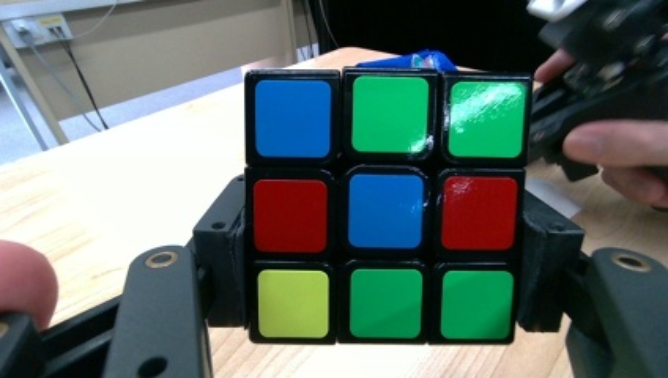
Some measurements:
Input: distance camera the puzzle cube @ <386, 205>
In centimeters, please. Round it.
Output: About 7 cm.
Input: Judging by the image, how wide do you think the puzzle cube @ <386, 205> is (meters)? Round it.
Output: It's about 0.06 m across.
